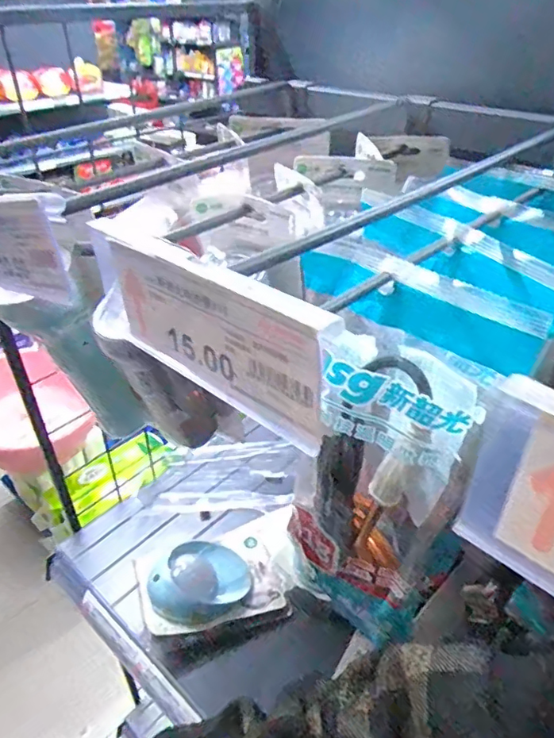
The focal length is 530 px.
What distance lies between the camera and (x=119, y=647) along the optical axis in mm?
521

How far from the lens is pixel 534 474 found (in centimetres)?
10.6

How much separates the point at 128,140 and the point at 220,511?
408 mm

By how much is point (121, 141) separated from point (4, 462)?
211.5cm

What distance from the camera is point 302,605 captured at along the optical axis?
0.540 metres

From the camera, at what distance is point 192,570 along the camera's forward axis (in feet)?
1.721

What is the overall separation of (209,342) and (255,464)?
0.539 meters

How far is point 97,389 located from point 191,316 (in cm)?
34.1

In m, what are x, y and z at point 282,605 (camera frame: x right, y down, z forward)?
(0.006, 0.235, 0.531)

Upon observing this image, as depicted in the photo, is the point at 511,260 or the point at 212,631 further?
the point at 212,631

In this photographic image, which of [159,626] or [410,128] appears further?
[159,626]

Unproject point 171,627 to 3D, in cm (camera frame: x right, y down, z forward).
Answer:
(-9.8, 24.0, 49.4)

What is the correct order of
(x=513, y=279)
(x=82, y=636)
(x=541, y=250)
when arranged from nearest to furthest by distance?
(x=513, y=279), (x=541, y=250), (x=82, y=636)

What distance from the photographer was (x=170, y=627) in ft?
1.619

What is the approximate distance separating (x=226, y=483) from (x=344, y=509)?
0.375 m

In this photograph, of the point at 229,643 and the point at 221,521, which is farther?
the point at 221,521

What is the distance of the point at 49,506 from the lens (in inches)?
71.93

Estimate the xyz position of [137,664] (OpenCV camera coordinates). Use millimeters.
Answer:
(-133, 283, 509)

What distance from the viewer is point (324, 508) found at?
0.329 metres

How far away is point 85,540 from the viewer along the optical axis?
0.605m

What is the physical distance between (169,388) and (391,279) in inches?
6.10

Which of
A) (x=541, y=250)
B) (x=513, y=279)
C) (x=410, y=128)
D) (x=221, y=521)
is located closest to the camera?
(x=513, y=279)

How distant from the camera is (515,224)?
0.310 metres
